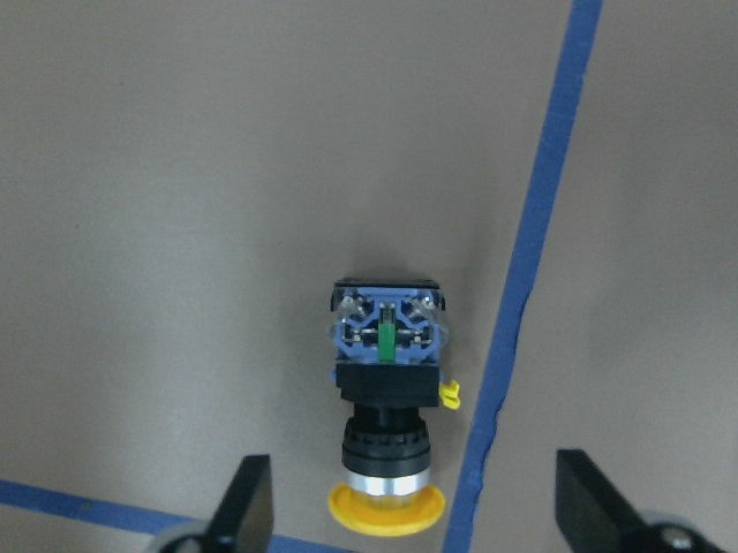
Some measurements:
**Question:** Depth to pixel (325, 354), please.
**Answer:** Approx. 0.197 metres.

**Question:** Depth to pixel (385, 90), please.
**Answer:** Approx. 0.186 metres.

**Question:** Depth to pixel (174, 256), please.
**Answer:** Approx. 0.195 metres.

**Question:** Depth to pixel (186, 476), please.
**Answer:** Approx. 0.204 metres.

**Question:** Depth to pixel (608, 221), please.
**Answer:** Approx. 0.187 metres.

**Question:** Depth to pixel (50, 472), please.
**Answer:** Approx. 0.206 metres.

